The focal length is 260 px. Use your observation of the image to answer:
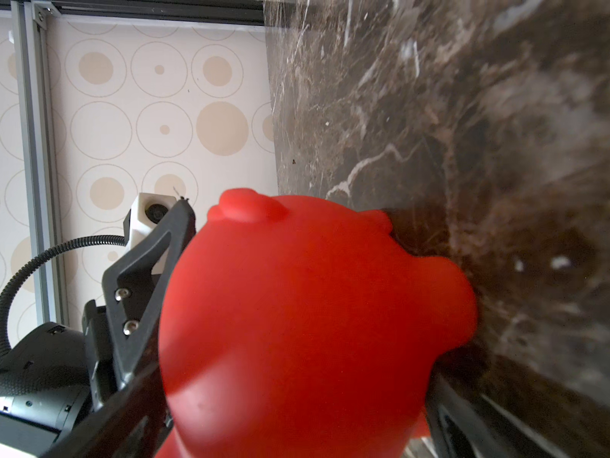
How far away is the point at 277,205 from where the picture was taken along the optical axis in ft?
0.327

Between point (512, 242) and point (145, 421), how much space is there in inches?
4.72

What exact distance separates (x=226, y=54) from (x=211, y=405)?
0.615 m

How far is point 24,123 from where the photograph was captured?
0.417 m

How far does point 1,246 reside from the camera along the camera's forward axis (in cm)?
43.3

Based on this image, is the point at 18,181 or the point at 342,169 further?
the point at 18,181

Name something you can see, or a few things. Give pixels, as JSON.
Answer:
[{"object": "red pig", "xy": [307, 317]}]

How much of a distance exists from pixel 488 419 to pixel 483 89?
3.29 inches

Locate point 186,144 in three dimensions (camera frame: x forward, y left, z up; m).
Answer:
(0.509, 0.241, 0.160)

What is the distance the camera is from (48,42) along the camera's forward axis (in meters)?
0.451

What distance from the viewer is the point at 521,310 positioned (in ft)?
0.231

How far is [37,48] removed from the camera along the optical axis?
426mm

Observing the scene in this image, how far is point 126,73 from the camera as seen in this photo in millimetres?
483

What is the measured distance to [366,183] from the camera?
0.478ft

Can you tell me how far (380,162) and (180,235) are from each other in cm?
10.5

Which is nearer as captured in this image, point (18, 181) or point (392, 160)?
point (392, 160)

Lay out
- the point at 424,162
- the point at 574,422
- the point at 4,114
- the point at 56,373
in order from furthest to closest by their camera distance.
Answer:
the point at 4,114 > the point at 56,373 > the point at 424,162 > the point at 574,422

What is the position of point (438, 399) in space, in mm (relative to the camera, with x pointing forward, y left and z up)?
(86, -43, -52)
